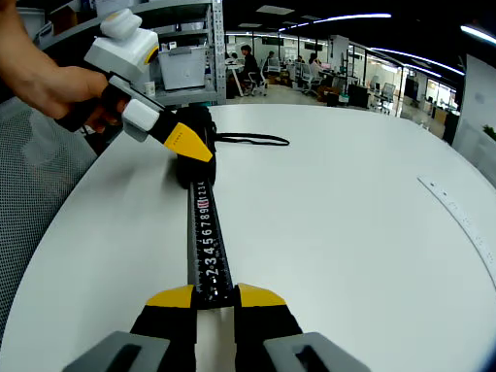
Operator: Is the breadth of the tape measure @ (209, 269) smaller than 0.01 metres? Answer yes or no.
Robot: no
